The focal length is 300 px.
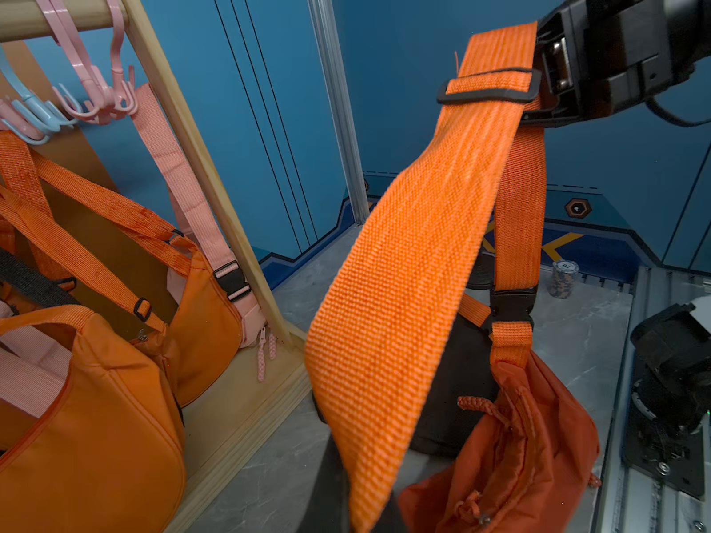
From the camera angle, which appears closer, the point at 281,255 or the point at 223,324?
the point at 223,324

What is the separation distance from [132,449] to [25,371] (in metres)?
0.137

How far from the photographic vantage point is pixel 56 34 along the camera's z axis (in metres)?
0.288

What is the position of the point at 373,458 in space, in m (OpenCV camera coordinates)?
(0.004, 0.040, 0.067)

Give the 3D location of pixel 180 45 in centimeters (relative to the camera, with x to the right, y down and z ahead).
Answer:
(-33.0, -39.3, 55.5)

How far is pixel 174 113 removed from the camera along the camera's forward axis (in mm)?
380

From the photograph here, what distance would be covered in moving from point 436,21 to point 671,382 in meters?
0.693

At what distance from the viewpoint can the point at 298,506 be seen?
417mm

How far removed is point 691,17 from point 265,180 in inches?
28.71

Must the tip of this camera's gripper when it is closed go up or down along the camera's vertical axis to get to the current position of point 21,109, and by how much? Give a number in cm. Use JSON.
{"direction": "up", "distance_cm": 18.8}

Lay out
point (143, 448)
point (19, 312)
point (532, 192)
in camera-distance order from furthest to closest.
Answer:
point (19, 312) → point (143, 448) → point (532, 192)

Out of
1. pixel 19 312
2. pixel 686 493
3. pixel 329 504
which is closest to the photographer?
pixel 329 504

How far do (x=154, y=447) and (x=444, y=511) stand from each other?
31.6cm

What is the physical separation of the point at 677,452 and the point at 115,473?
0.633 m

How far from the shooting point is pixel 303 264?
0.923 metres

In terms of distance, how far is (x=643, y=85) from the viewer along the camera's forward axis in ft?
0.538

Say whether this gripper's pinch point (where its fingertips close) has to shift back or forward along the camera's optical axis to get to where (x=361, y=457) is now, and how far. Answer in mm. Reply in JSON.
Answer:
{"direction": "back", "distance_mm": 28}

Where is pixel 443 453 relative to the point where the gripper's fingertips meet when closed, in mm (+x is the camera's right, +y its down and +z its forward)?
(122, 193, 321)

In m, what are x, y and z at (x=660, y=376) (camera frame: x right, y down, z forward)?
(0.357, 0.120, 0.353)

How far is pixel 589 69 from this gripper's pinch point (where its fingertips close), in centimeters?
24.1

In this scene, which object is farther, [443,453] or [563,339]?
[563,339]

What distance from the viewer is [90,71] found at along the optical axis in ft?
1.022

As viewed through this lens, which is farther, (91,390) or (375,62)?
(375,62)

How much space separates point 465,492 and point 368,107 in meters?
0.827

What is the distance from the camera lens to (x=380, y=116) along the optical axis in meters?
0.824

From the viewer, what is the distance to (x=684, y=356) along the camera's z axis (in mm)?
333

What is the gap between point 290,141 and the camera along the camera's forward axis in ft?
2.589
